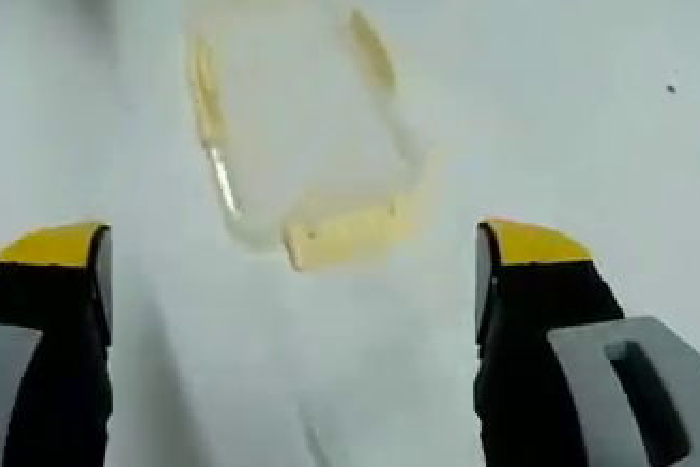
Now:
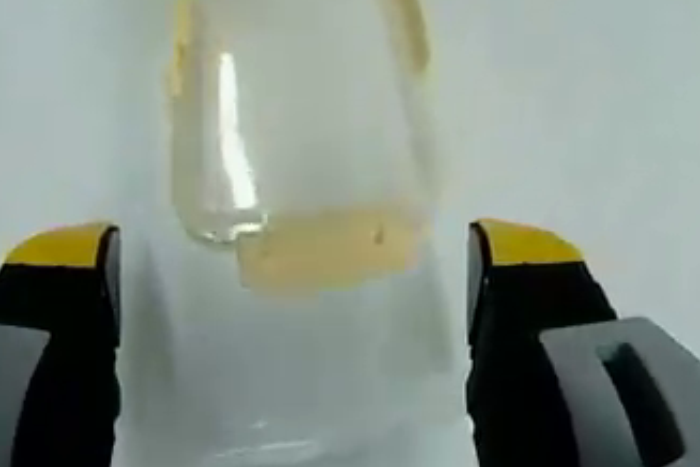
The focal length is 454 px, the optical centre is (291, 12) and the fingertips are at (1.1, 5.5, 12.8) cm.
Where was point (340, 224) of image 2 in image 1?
[362, 202]
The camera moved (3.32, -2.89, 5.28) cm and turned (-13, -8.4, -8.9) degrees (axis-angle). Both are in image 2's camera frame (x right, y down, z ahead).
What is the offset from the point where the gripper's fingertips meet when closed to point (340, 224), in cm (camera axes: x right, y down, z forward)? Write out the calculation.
Same point in image 1: (362, 202)
Lens distortion: large, but it mostly cancels out here
With the camera's turn undone = (362, 202) rotated by (13, 8.4, 8.9) degrees = (403, 107)
Parallax in y = 107 - 224 = -117 px
Pixels from centre = 107 - 12 = 95 px
Depth = (focal length * move down - pixels from centre * move ahead) / parallax = (454 * (-2.89) - 95 * 5.28) / (-117) = (-1312.06 - 501.6) / (-117) = -1813.66 / (-117) = 15.5 cm
Right of the camera: about 1.8 cm
Down from the camera: about 7.8 cm
From the fingertips = (right, down, depth) - fingertips = (1.8, 7.8, 15.5) - (1.1, 5.5, 12.8) = (0.7, 2.3, 2.7) cm
Between the fingers? no
